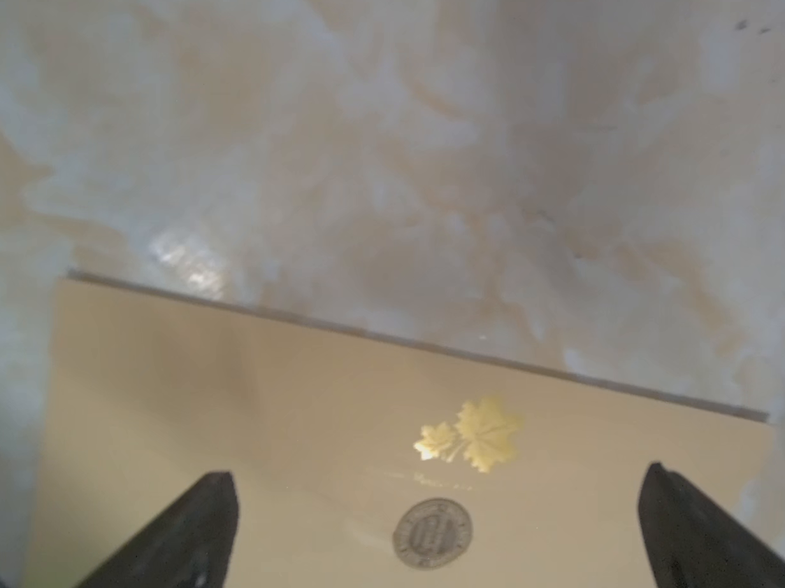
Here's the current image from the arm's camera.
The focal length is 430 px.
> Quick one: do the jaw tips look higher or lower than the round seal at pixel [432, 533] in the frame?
Higher
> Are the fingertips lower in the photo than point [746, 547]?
No
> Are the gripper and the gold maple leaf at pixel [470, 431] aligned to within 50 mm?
Yes
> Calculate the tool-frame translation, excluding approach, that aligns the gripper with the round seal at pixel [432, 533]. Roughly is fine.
Right: 1 mm, then down: 50 mm
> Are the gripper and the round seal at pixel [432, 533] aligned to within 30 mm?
No
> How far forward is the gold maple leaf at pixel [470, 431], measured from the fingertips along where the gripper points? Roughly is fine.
31 mm
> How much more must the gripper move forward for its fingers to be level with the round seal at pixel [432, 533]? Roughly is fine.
20 mm
